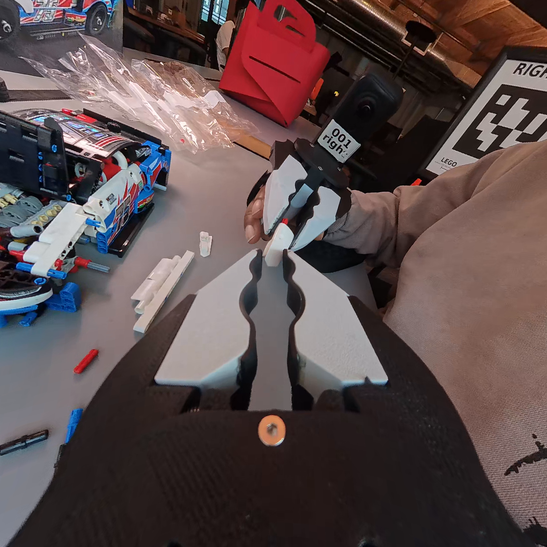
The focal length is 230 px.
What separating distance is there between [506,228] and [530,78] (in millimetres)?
611

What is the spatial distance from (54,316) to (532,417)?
1.066 feet

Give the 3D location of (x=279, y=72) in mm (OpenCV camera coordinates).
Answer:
(19, -684, 781)

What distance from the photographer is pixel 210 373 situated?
6.5cm

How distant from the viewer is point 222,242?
291 millimetres

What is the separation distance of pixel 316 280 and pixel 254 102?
1001 mm

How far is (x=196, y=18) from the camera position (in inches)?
151.61

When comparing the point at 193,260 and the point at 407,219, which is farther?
the point at 407,219

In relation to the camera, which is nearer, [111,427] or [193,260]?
[111,427]

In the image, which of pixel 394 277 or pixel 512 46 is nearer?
pixel 394 277

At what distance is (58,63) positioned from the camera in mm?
411

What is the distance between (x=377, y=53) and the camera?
15.750ft

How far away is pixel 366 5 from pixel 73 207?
725.3 cm

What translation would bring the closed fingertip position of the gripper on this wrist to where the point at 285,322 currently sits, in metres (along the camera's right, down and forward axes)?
(0.012, 0.066, 0.086)

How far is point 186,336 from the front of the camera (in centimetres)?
7.7

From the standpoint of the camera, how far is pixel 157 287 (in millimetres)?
200

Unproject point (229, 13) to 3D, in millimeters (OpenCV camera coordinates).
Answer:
(-775, -4541, 4013)

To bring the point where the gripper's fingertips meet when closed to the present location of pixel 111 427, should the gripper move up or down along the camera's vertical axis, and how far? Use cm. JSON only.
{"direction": "down", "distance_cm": 5.1}

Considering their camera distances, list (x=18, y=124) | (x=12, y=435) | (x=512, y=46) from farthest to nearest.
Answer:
(x=512, y=46) → (x=18, y=124) → (x=12, y=435)

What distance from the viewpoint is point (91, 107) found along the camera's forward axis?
0.403 meters

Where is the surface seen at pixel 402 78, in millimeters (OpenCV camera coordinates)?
(2683, -4061, 4786)

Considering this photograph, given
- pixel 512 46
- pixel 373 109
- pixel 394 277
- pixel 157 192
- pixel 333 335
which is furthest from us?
pixel 512 46

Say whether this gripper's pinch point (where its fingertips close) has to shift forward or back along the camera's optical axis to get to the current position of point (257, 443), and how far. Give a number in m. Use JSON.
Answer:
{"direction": "back", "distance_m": 0.104}

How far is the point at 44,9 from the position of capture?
36.7cm

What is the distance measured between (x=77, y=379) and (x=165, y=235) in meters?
0.161

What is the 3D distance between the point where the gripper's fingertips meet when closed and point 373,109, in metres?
0.171

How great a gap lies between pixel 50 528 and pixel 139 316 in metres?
0.157
